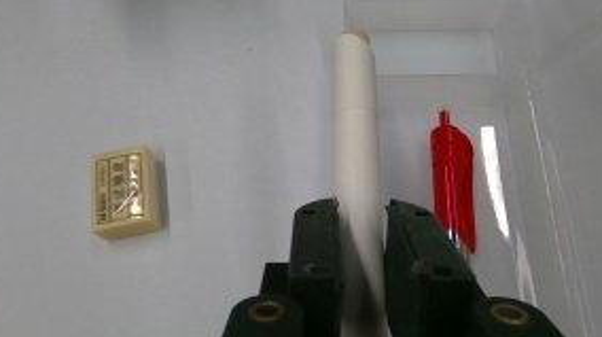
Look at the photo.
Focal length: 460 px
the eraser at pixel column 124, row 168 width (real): 2 cm
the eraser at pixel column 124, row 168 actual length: 3 cm
